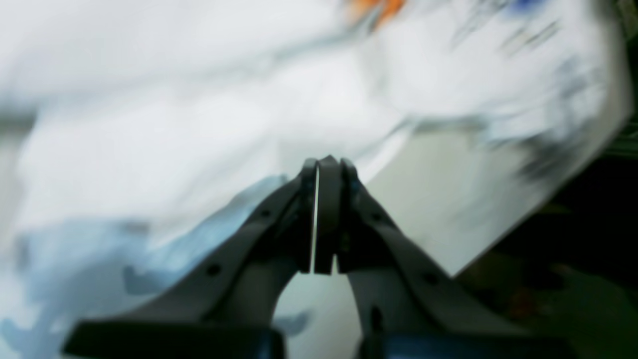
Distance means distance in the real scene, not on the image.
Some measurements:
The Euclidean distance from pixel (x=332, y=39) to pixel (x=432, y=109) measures 0.11m.
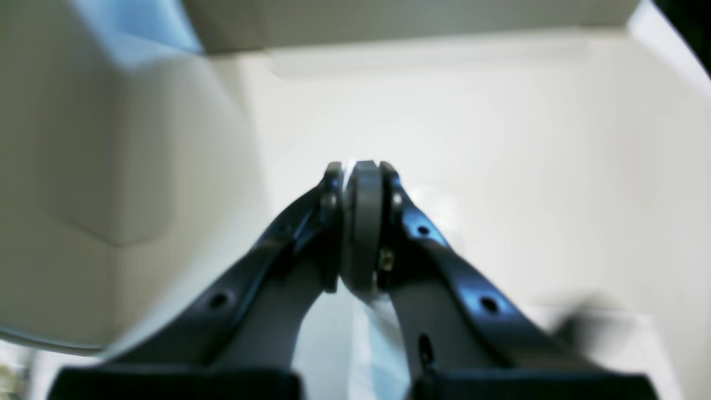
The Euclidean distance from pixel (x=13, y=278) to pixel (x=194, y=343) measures 0.27m.
